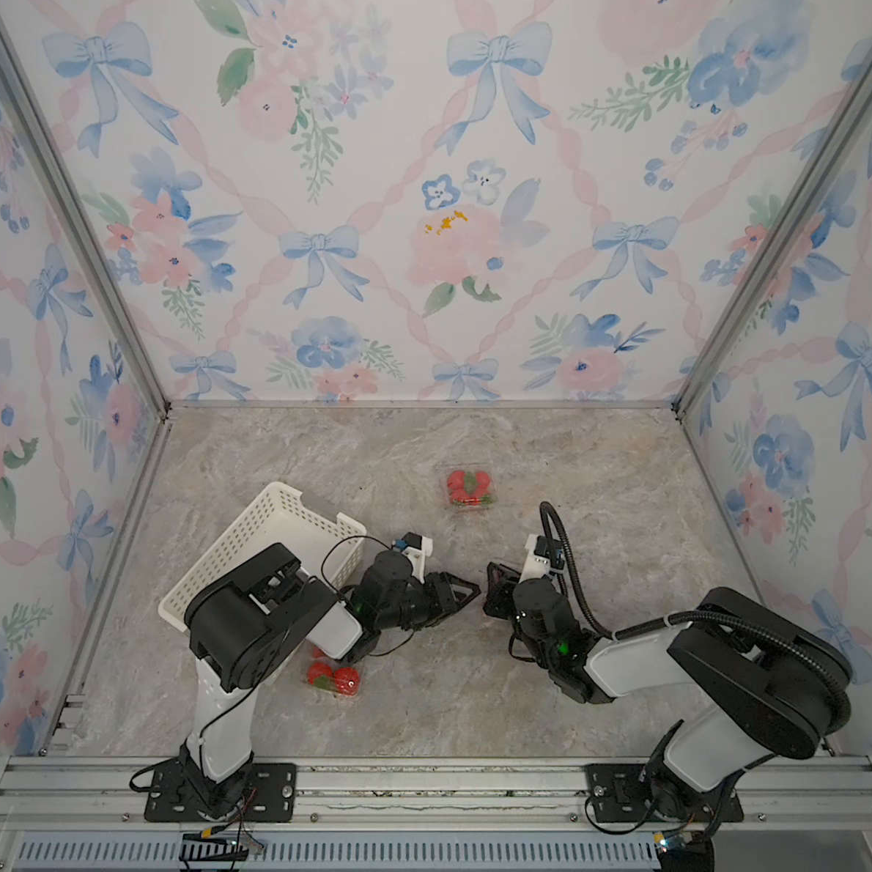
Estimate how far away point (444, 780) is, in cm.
77.6
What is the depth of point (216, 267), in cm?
101.5
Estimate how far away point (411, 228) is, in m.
0.962
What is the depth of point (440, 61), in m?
0.777
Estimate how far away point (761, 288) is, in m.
1.002
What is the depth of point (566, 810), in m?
0.749
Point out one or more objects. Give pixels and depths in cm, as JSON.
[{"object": "aluminium mounting rail", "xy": [367, 817], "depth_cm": 74.8}]
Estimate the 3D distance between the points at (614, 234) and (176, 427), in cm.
96.0
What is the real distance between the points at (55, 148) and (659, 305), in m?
1.084
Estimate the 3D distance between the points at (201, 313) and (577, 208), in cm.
72.8
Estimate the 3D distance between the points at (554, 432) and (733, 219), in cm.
49.3
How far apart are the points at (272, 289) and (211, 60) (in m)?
0.365
